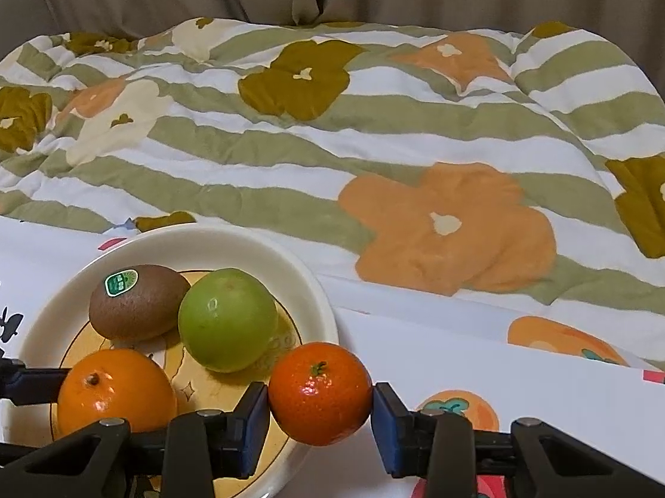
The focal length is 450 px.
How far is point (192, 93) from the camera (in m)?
0.838
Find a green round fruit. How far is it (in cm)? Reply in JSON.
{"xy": [228, 312], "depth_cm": 21.2}
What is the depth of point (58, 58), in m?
1.065
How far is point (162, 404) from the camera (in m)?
0.190
